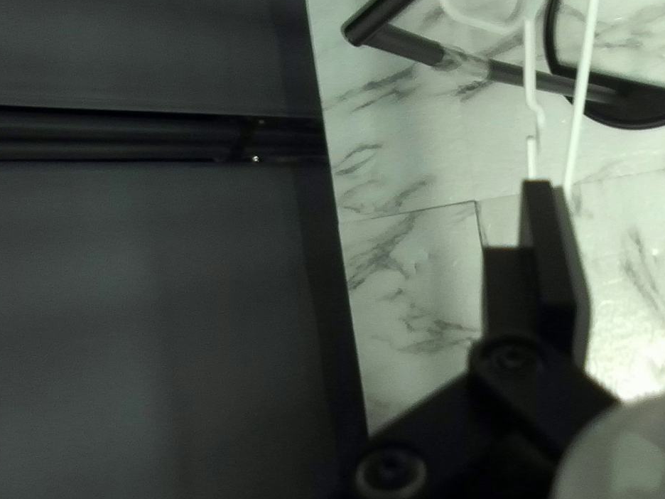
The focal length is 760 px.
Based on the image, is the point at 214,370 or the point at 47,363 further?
the point at 214,370

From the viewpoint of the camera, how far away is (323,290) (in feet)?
3.01

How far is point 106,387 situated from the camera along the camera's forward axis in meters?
0.70

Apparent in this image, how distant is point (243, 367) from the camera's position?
0.81 m

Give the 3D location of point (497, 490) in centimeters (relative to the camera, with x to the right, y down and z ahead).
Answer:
(2.3, 3.3, 10.7)

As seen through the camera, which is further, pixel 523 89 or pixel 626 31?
pixel 523 89

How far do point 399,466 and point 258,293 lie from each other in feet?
2.47

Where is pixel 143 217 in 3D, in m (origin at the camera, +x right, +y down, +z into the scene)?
(-0.170, -0.030, 0.756)

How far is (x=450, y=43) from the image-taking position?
26.81 inches

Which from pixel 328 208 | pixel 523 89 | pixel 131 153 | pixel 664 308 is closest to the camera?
pixel 664 308

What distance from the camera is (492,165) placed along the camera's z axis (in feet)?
2.18

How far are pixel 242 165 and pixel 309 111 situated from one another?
4.70 inches

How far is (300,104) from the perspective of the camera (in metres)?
0.92

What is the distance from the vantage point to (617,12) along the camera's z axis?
58.1 cm

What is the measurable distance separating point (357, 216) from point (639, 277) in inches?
11.08

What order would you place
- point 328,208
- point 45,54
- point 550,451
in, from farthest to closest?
1. point 328,208
2. point 45,54
3. point 550,451

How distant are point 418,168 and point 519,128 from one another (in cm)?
10.8

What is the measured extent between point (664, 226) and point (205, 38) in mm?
498

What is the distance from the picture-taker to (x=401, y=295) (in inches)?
28.96

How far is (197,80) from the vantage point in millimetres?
810

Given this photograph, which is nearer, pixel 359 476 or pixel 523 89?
pixel 359 476

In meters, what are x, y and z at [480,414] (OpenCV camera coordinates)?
(0.020, 0.022, 0.104)

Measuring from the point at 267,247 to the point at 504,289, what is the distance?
2.446ft
